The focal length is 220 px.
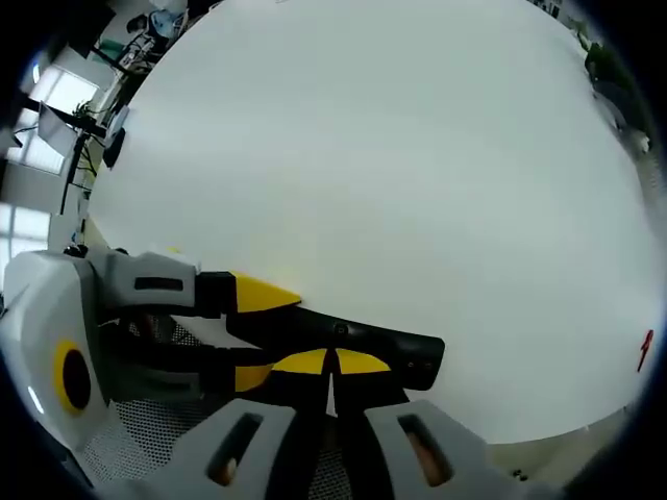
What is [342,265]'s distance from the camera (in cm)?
14.3

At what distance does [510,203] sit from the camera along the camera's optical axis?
0.118 metres

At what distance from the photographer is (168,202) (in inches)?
7.51

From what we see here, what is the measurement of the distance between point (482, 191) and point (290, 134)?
154mm

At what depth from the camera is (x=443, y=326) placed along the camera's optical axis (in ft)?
0.408

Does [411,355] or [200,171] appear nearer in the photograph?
[411,355]

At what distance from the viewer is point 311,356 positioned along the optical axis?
9.3 cm

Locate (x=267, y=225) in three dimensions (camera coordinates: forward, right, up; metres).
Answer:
(0.158, -0.048, 0.018)

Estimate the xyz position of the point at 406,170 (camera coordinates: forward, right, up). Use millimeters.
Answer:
(138, 51, 55)

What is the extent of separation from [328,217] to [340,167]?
38 mm

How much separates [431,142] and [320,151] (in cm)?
8.4

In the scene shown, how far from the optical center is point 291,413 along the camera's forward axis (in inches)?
2.19

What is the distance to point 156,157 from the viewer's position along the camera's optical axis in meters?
0.211

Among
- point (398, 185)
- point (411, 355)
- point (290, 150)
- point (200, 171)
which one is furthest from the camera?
point (200, 171)

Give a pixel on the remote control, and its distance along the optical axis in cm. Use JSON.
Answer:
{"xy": [344, 342], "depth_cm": 12.3}

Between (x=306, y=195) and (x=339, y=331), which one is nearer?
(x=339, y=331)

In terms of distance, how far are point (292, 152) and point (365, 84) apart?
91 millimetres

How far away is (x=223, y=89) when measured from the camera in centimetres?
19.3
